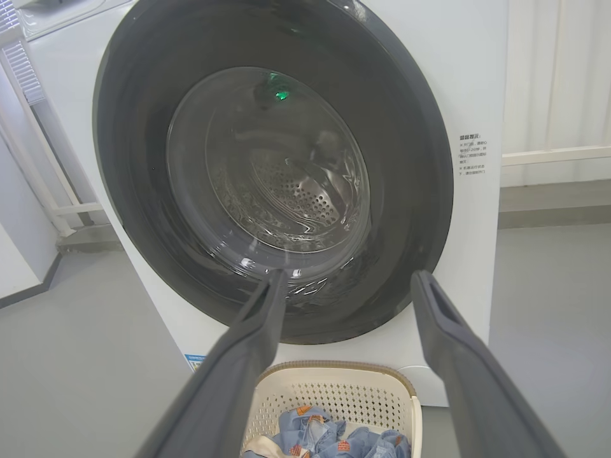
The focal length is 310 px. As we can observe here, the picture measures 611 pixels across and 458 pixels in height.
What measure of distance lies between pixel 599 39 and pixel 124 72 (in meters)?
1.303

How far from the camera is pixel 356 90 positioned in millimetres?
304

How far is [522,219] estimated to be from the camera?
1.079m

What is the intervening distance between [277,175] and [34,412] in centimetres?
84.1

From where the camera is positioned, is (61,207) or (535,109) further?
(61,207)

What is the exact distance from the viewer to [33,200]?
5.189ft

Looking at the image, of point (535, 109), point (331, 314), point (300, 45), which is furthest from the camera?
point (535, 109)

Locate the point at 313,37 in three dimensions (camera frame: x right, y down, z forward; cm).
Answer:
(0.7, -18.1, 29.1)

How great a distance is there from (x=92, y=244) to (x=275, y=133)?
1564 millimetres

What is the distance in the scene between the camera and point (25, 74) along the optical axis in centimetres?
137.4

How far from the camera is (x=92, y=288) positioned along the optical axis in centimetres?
131.1

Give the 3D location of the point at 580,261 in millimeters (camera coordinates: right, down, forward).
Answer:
(807, 96, 825)

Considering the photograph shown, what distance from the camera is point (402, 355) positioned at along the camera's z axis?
493 millimetres

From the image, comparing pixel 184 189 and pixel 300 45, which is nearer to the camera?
pixel 300 45

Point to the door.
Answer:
(416, 190)

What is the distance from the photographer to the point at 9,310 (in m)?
1.328

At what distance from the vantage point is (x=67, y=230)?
1712mm

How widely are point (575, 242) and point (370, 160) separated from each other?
0.981 m

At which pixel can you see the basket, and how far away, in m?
(322, 391), 0.554 m
